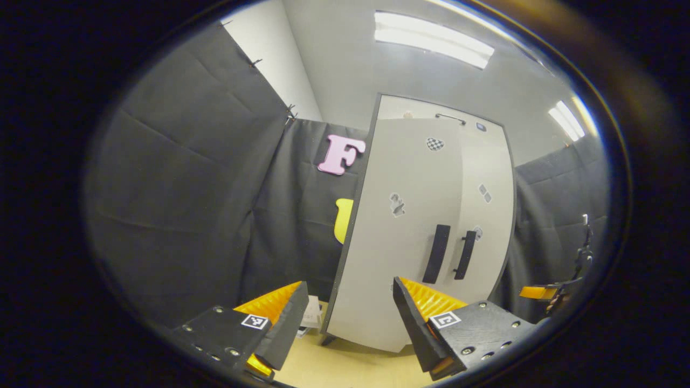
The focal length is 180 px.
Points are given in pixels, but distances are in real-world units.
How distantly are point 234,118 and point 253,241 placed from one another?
0.802 m

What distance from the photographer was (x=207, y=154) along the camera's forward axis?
56.4 centimetres

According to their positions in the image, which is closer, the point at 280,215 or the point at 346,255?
the point at 346,255

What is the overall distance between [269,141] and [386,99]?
828mm

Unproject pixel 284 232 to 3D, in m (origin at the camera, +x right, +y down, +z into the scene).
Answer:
(-0.363, 0.249, 0.952)

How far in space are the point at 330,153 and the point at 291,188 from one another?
38.5 cm

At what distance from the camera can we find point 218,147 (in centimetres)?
62.2

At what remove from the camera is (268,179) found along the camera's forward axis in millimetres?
1031

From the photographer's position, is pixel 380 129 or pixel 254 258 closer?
pixel 380 129

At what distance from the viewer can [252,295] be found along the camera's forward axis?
2.570ft

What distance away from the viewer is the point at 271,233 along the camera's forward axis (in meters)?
0.935

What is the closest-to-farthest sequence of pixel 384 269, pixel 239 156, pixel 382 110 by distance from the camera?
pixel 384 269, pixel 382 110, pixel 239 156

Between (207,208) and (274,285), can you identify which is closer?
(207,208)

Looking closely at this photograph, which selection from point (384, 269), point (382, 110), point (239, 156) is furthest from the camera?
point (239, 156)

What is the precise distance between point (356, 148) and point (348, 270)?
0.986m

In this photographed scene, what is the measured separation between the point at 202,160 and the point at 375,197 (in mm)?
733

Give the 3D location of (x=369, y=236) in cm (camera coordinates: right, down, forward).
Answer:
(6.2, 12.1, 42.9)

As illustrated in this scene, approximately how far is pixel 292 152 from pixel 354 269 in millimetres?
988

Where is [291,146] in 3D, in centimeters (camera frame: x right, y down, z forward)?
(-38.8, -39.6, 114.4)

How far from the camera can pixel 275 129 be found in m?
1.067

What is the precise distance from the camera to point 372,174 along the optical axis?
47.3 centimetres

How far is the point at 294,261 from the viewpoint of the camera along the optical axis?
3.002 ft

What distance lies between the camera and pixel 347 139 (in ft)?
3.964
